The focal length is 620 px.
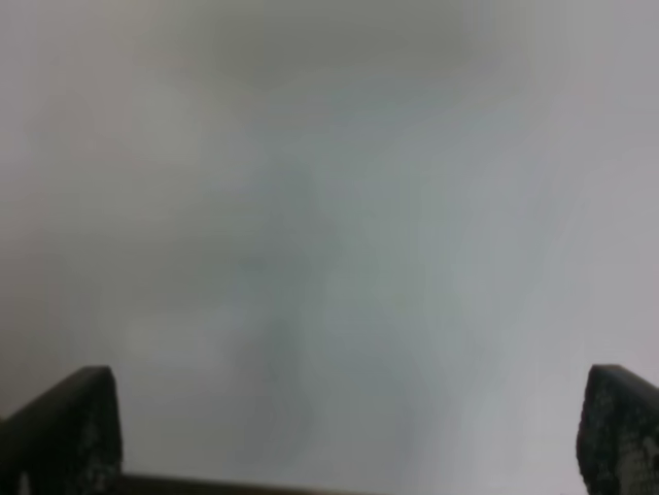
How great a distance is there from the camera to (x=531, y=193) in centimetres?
30.2

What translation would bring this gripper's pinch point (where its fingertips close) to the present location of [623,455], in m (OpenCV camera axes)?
(0.044, 0.003, -0.016)

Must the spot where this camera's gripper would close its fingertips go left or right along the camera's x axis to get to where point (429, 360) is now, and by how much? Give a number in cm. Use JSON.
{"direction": "right", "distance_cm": 4.5}

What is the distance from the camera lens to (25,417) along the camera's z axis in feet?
0.317

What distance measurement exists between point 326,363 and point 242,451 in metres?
0.057

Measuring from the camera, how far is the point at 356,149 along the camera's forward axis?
1.016 ft

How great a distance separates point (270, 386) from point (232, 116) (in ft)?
0.450

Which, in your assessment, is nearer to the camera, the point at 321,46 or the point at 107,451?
the point at 107,451

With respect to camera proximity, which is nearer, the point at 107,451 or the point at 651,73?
the point at 107,451

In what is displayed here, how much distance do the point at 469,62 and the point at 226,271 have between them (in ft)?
0.530

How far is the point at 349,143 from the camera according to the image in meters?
0.310

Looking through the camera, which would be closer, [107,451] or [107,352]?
[107,451]

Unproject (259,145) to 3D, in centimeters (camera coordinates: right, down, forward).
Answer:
(-3.4, -5.3, 31.5)

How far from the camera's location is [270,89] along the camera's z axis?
12.57 inches

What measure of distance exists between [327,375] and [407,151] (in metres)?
0.117

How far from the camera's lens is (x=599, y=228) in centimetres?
30.5

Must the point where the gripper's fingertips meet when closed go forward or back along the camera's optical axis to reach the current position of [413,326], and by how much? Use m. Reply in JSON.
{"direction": "forward", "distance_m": 0.182}

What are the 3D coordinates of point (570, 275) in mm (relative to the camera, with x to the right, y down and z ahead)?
(118, 12, 303)

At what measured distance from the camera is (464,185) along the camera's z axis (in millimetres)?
304

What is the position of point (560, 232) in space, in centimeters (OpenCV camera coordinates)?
(11.4, -0.9, 30.5)

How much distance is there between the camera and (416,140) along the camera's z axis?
0.309m

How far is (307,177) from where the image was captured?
0.311 meters

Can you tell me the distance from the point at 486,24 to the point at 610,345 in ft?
0.560

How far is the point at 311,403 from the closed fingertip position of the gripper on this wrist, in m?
0.184
